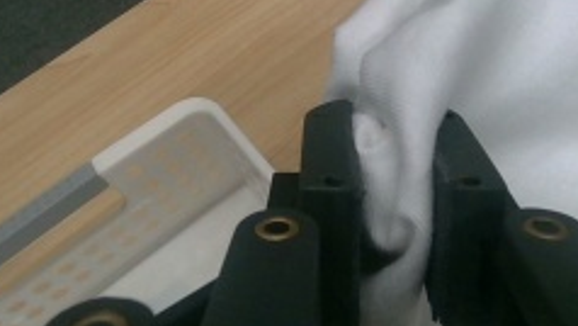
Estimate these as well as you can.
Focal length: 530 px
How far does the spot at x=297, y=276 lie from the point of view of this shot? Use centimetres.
About 6.4 centimeters
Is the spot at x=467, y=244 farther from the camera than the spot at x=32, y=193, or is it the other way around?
The spot at x=32, y=193
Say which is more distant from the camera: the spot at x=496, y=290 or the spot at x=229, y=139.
The spot at x=229, y=139
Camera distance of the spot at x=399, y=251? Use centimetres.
About 8.5 centimeters
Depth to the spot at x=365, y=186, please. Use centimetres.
About 8.8 centimeters
